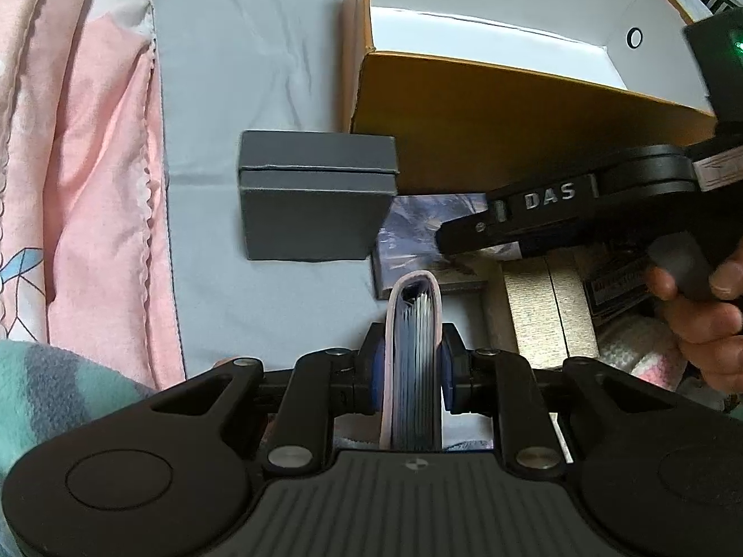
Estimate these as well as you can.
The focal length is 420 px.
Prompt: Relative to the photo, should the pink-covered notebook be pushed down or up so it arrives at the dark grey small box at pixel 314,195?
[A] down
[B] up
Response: B

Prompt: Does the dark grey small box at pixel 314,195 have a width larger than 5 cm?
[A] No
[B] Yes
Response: B

